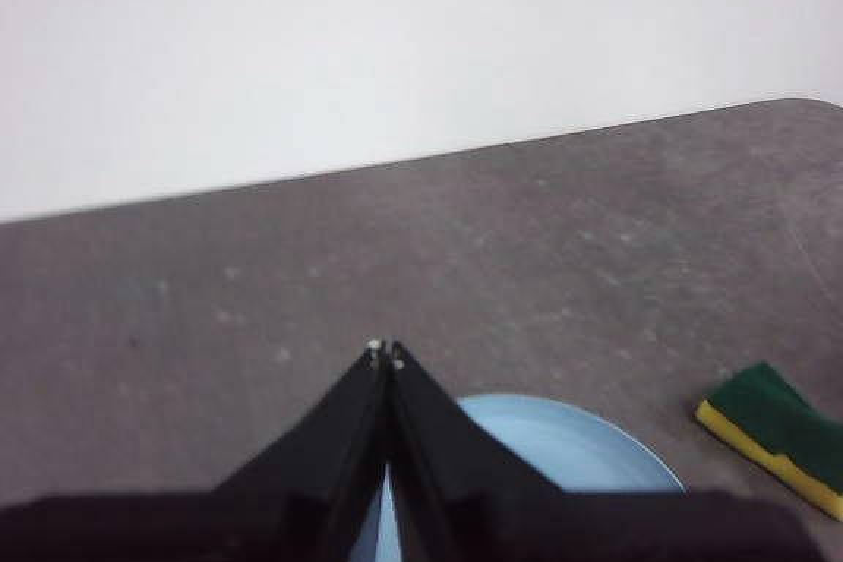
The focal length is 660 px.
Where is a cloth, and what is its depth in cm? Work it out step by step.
Position in the image: (783, 425)
Endpoints: (765, 468), (812, 408)
Size in pixels = √((812 - 765)² + (468 - 408)²) = 76 px
Physical size ≈ 5.0 cm
Depth = focal length · physical size / size in pixels = 660 · 5.0 / 76 = 43.4 cm
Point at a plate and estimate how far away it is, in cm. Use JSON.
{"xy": [565, 447], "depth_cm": 45.6}
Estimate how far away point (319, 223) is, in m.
0.742
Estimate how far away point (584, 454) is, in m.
0.450
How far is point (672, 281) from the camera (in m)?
0.641
